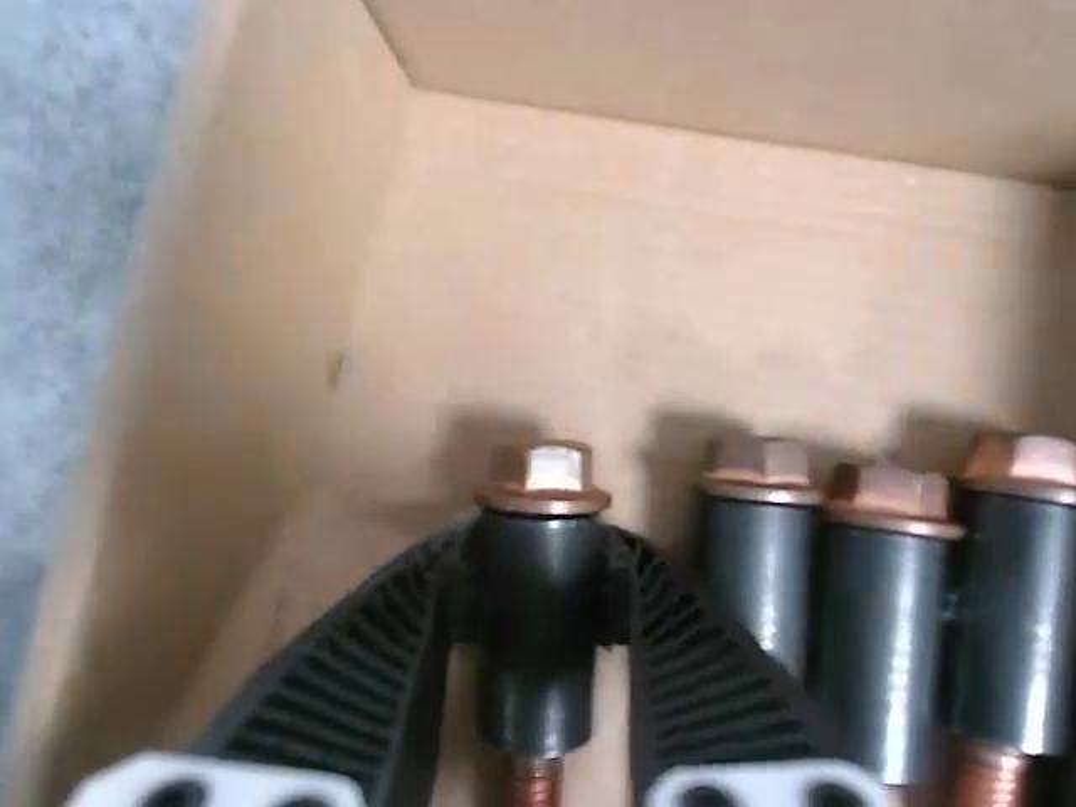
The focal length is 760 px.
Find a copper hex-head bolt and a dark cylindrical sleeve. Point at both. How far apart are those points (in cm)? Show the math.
Copper hex-head bolt: at (543, 476), depth ≈ 10.4 cm
Dark cylindrical sleeve: at (535, 649), depth ≈ 10.3 cm
Offset in the image plane ≈ 2.3 cm
Depth offset = 10.4 - 10.3 = 0.1 cm
Straight-line distance = √(offset in the image plane² + depth offset²) = √(2.3² + 0.1²) = 2.3 cm
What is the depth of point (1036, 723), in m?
0.10
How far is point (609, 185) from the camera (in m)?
0.13
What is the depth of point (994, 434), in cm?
10.3
